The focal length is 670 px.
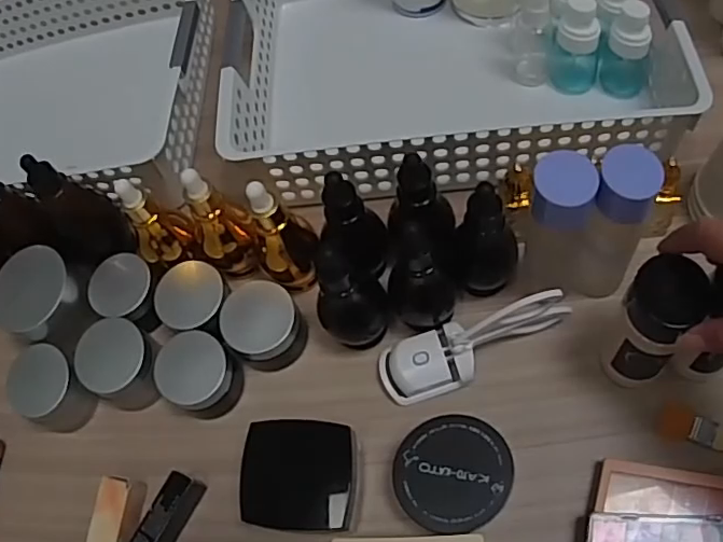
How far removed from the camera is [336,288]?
0.374 m

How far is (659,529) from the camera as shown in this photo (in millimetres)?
337

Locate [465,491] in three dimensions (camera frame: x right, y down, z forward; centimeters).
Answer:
(6.0, 12.6, 36.2)

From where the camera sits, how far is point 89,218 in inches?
17.77

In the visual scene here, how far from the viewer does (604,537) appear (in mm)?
338

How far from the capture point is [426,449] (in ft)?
1.228

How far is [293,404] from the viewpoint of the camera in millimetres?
426

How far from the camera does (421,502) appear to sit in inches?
14.32

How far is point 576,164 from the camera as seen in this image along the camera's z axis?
12.79 inches

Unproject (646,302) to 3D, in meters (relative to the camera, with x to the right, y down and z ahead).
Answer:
(0.147, 0.017, 0.321)

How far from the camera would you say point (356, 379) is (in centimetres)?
42.6
